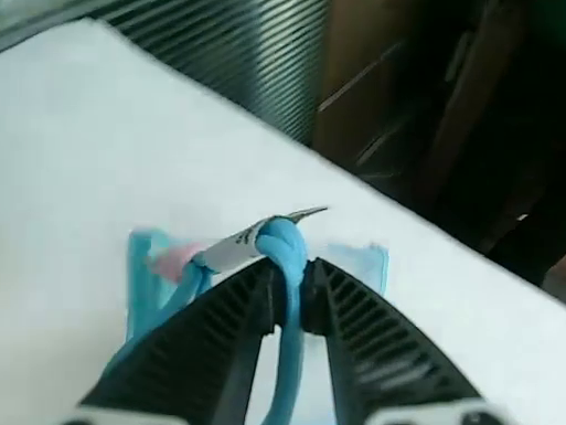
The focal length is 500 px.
Query: What depth does the camera see point column 223, row 162 at, in mm? A rough figure will do.
Result: That's 542 mm.
Query: Please compare point column 201, row 206 and point column 234, row 371 and say which is nearer to the camera.
Result: Point column 234, row 371, by the look of it.
Query: distance camera point column 12, row 60
Give it in mm. A rough figure will do.
Result: 638 mm from the camera.
Query: is point column 187, row 392 more distant from the lens than point column 287, row 288
(yes/no)
Result: No
Query: Let me know the depth of point column 403, row 402. Give it in mm. A rough figure will do.
Result: 83 mm.
